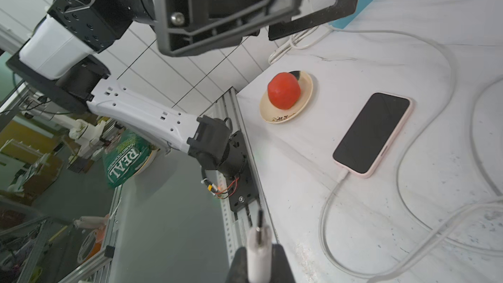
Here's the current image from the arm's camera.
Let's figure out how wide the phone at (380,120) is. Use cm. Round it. roughly 7 cm
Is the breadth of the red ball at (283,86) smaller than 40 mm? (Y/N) N
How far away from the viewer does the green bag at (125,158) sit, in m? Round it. roughly 0.79 m
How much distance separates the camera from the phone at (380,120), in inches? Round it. roughly 17 in
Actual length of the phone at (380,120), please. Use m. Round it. roughly 0.15 m
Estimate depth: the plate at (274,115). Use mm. roughly 588 mm
